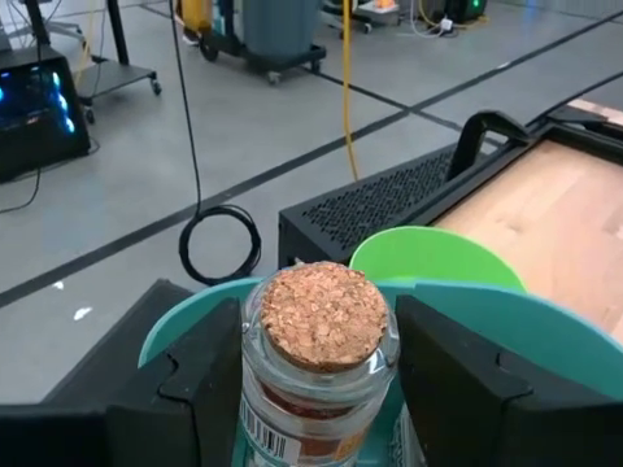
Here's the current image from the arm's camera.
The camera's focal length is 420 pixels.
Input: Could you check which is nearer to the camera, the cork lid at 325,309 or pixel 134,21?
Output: The cork lid at 325,309.
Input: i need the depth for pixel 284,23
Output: Approximately 2.8 meters.
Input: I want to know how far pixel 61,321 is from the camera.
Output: Approximately 1.3 meters.
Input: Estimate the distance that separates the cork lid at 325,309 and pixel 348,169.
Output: Approximately 2.1 meters.
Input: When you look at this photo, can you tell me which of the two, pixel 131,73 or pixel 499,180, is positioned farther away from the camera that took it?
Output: Pixel 131,73.
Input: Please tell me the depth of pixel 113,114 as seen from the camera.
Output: Approximately 2.4 meters.
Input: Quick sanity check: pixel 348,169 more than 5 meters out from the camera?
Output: Nope.
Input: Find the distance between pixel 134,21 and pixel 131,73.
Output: Approximately 1.7 meters.
